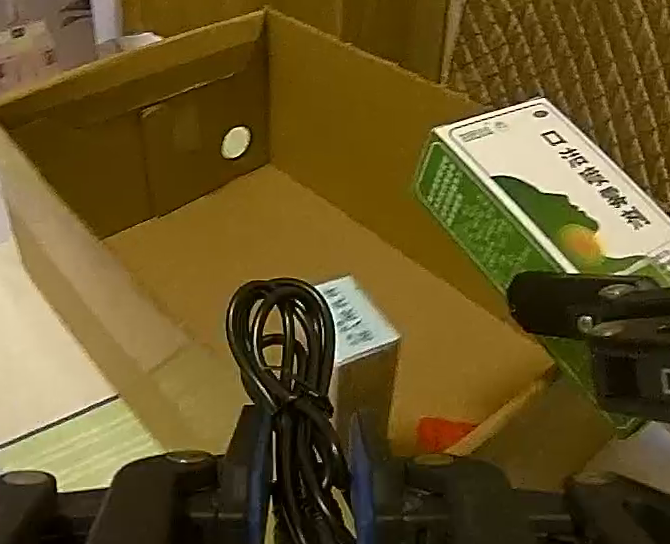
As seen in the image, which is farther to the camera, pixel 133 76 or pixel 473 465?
pixel 133 76

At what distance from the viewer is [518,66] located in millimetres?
888

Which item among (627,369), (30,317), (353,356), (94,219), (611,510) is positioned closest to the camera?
(611,510)

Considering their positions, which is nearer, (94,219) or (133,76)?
(133,76)

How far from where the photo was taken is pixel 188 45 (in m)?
0.462

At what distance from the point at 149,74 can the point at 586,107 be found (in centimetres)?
55.6

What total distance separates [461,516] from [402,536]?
0.012m

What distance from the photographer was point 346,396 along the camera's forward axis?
26.4 cm

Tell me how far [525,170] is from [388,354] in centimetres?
7.9

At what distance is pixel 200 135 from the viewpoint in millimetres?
509

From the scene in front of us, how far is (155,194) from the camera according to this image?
50.6 centimetres

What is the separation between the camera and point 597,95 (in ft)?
2.644

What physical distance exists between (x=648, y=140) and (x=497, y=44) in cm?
24.1

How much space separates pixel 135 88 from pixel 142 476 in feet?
1.292

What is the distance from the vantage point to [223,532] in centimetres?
10.1

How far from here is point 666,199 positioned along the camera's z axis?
0.761 meters

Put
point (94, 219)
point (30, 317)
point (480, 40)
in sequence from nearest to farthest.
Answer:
point (30, 317)
point (94, 219)
point (480, 40)

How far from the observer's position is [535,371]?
0.428 m

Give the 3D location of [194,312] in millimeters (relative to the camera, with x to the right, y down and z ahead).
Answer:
(-86, 25, 452)

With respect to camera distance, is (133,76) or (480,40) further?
(480,40)

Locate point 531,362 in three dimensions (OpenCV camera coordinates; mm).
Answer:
(117, 54, 433)

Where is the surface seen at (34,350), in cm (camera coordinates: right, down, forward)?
(-18.0, 4.8, 42.2)
